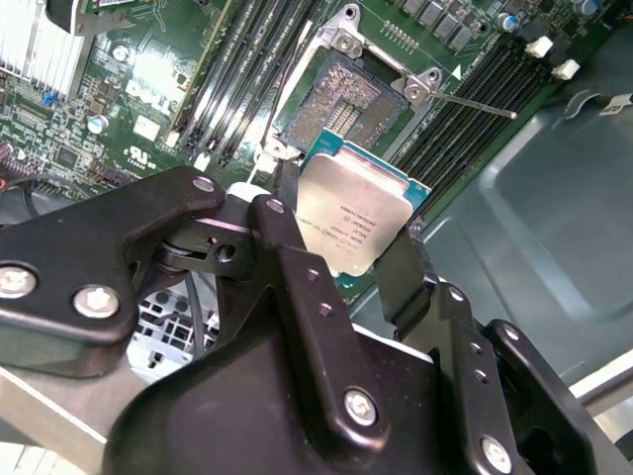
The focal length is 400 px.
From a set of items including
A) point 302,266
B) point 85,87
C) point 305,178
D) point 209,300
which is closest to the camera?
point 302,266

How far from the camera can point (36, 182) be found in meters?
0.255

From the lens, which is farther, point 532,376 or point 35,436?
point 532,376

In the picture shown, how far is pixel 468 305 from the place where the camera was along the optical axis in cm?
11.9

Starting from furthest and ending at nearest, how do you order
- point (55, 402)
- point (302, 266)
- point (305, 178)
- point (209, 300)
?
1. point (209, 300)
2. point (305, 178)
3. point (302, 266)
4. point (55, 402)

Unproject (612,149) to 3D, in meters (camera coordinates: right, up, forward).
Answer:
(0.133, 0.040, 0.179)

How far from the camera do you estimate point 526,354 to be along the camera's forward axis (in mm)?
106

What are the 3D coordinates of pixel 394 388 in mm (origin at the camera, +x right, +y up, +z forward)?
(15, -29, 78)

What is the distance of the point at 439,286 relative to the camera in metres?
0.122

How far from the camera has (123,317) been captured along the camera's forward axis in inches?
2.38

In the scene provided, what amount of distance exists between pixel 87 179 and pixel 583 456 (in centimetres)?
27.9

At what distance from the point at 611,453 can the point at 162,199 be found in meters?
0.112

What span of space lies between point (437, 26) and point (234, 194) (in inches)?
6.10

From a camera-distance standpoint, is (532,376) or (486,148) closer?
(532,376)

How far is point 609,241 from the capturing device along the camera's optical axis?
6.24 inches

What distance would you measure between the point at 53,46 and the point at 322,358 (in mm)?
229

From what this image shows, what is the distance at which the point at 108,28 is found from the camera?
6.89 inches

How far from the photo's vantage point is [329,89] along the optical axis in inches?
8.71

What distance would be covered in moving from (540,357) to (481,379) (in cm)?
3.5

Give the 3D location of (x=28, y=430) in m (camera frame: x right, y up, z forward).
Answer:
(-0.041, -0.028, 0.056)

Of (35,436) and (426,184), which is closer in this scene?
(35,436)

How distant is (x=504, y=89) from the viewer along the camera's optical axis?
22.1 cm

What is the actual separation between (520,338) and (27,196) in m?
0.296
